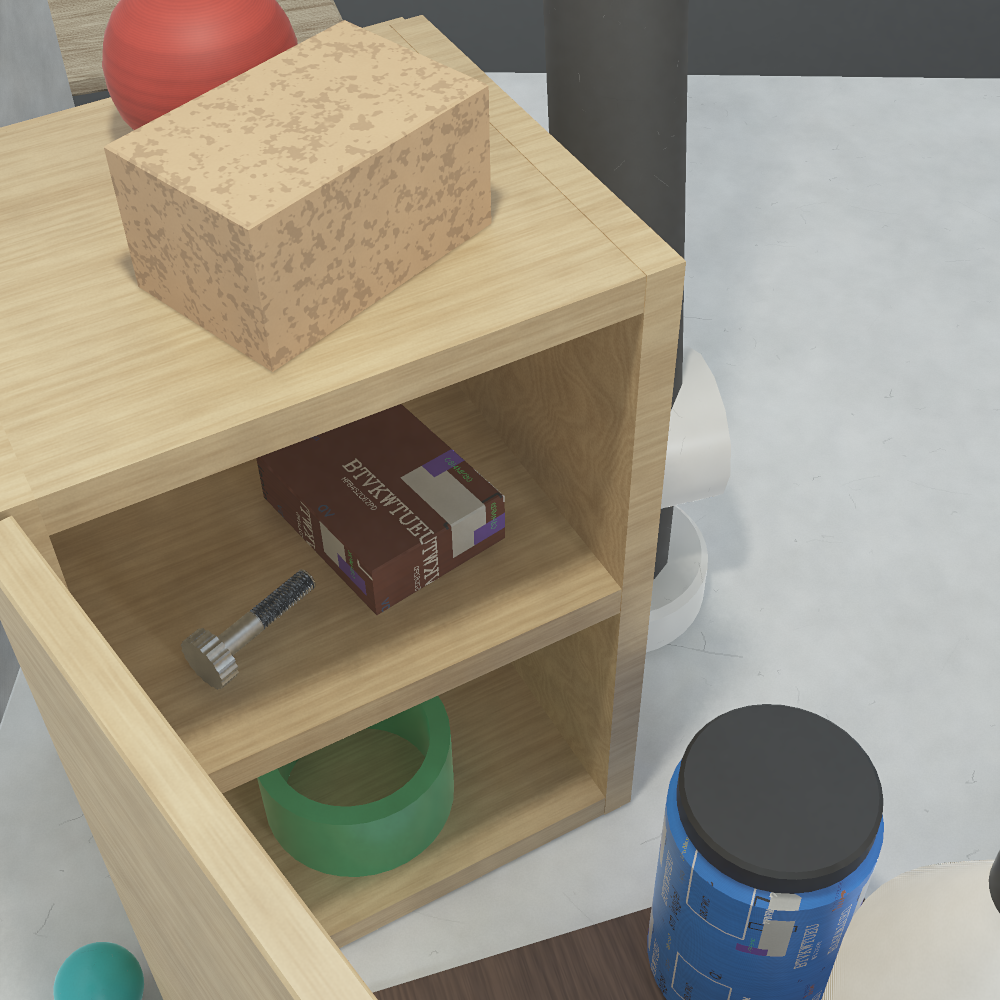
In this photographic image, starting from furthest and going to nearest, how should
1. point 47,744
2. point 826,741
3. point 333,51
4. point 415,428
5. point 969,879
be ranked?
point 47,744 → point 415,428 → point 826,741 → point 333,51 → point 969,879

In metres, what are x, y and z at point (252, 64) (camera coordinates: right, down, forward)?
(-0.085, -0.149, 0.484)

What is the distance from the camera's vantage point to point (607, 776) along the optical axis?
0.695 m

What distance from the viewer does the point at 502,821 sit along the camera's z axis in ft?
2.300

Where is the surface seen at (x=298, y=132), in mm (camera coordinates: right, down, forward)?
(-62, -113, 435)

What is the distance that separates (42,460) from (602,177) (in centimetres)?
30.3

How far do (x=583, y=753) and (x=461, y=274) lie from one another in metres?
0.320

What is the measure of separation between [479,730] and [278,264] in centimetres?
37.7

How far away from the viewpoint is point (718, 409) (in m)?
0.708

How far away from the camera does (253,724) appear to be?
0.547 meters

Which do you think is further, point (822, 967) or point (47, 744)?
point (47, 744)

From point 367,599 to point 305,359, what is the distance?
6.33 inches

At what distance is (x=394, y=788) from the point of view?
0.715m

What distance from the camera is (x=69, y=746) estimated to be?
0.433 m

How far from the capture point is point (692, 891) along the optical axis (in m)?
0.567

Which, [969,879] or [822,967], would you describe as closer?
[969,879]

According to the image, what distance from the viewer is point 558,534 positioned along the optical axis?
61.3 centimetres
